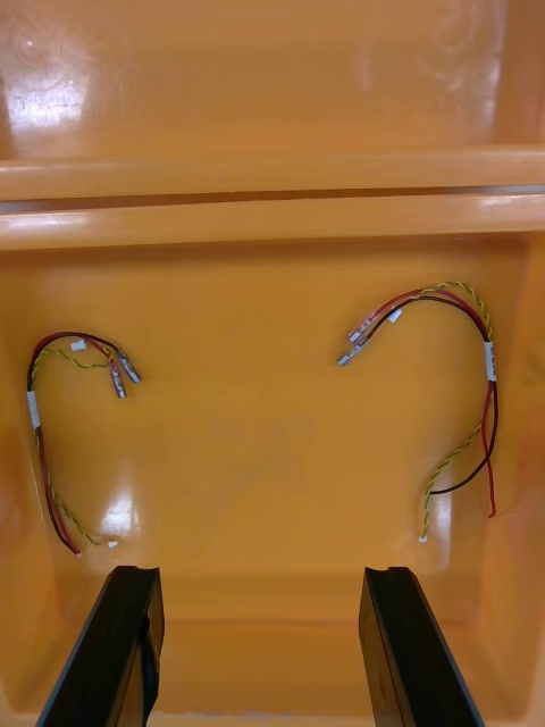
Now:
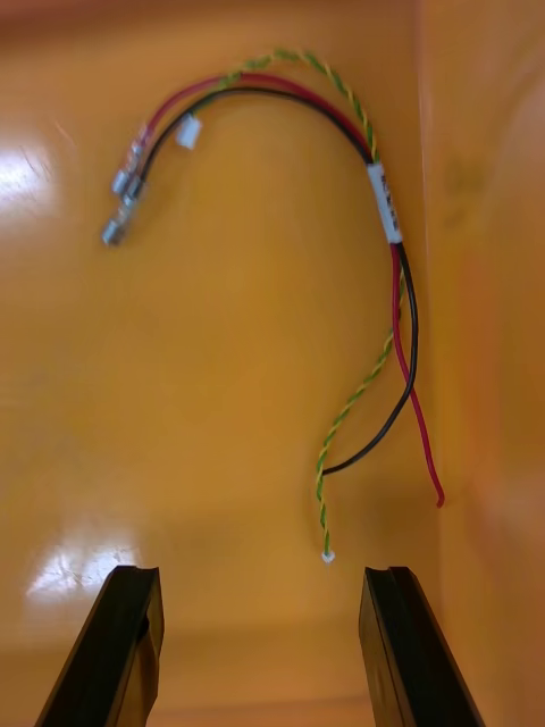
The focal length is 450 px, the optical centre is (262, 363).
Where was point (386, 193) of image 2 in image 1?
[492, 356]
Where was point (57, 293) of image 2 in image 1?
[303, 386]
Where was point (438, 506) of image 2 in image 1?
[489, 516]
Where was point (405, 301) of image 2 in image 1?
[491, 410]
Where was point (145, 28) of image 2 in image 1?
[382, 262]
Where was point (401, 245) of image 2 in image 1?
[495, 383]
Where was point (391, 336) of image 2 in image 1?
[479, 426]
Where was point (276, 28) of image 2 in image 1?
[450, 270]
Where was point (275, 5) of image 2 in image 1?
[452, 259]
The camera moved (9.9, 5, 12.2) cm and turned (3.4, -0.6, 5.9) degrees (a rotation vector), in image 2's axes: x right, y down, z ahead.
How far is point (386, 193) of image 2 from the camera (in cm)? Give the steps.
Same point in image 1: (492, 356)
Lens distortion: small
Corrected for the turn = (492, 356) rotated by (-3.4, 0.6, -5.9) degrees = (497, 359)
Parallax in y = 359 - 193 = 166 px
Pixels from centre = 359 - 363 = -4 px
Depth = (focal length * move down - pixels from centre * move ahead) / parallax = (450 * 5 - (-4) * 12.2) / 166 = (2250 - (-48.8)) / 166 = 2298.8 / 166 = 13.8 cm
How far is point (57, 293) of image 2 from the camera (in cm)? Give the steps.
Same point in image 1: (303, 386)
Lens distortion: small
Corrected for the turn = (303, 386) rotated by (-3.4, 0.6, -5.9) degrees = (311, 408)
Parallax in x = 311 - 57 = 254 px
Pixels from centre = 311 - 262 = 49 px
Depth = (focal length * move right - pixels from centre * move ahead) / parallax = (450 * 9.9 - 49 * 12.2) / 254 = (4455 - 597.8) / 254 = 3857.2 / 254 = 15.2 cm
